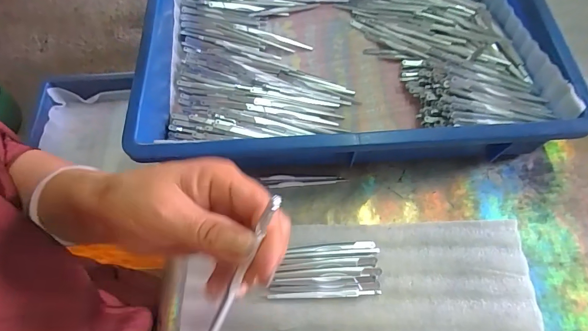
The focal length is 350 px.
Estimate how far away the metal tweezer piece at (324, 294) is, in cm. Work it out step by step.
Opposite edges: (266, 297), (381, 291)
Actual span ≈ 10.7 cm
Span in pixels = √((381 − 266)² + (297 − 291)²) = 115 px
Depth = focal length × actual span / span in pixels = 350 × 10.7 / 115 = 32.6 cm
